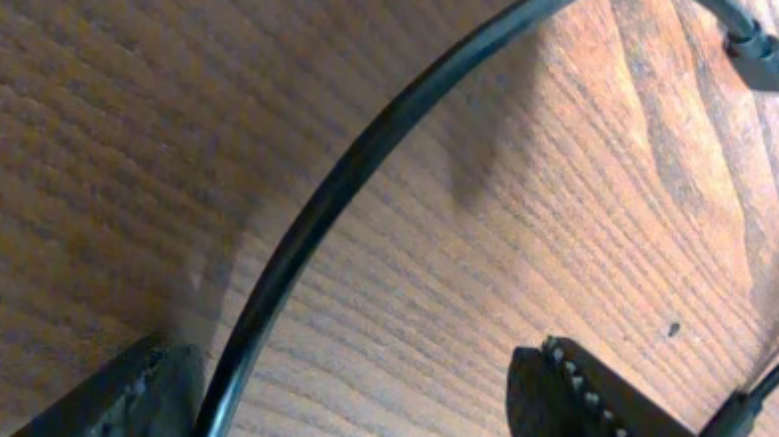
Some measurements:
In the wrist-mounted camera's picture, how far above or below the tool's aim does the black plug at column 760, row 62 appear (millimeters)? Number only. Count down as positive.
-22
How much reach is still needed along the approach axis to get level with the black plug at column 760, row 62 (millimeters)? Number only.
79
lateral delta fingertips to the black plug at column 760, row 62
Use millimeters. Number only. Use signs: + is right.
99
